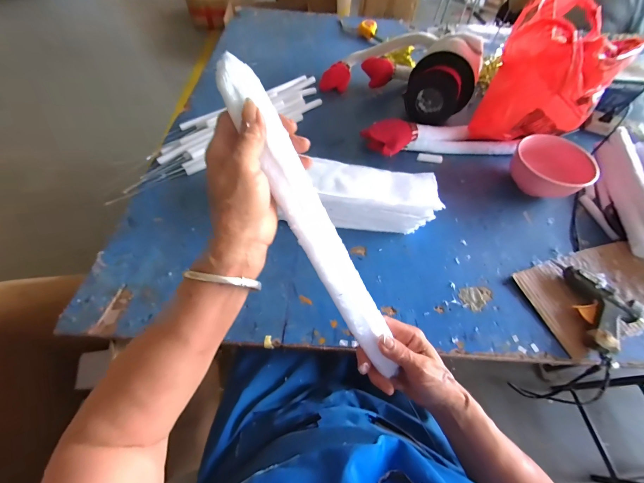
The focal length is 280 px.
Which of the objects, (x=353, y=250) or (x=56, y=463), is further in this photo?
(x=353, y=250)

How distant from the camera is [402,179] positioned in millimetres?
530

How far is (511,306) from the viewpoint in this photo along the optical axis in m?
0.457

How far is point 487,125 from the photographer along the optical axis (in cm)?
62.0

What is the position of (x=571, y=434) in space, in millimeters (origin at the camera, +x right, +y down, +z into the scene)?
(790, 612, 873)

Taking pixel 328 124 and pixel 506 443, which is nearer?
pixel 506 443

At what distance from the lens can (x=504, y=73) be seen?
564mm

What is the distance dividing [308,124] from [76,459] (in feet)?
2.270

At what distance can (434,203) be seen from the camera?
0.490 meters

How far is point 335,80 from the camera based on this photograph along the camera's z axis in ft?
2.514

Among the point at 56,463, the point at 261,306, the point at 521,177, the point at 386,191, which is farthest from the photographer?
the point at 521,177

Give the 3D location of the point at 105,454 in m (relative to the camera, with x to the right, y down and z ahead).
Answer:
(-0.161, 0.158, 0.205)

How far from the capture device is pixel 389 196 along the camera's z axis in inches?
19.55

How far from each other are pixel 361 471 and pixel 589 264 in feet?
1.753

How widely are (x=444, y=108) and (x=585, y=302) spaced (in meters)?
0.471

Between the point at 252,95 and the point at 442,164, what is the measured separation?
1.769ft

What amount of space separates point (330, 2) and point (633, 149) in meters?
2.236

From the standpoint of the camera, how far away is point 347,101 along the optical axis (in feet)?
2.548

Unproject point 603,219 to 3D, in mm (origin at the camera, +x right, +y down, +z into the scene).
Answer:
(556, -43, 546)

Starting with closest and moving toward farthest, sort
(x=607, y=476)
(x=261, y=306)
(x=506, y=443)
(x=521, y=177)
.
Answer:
(x=506, y=443)
(x=261, y=306)
(x=521, y=177)
(x=607, y=476)

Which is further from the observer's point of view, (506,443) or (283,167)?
(506,443)

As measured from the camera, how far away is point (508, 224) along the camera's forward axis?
0.553 meters

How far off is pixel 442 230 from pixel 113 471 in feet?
1.798
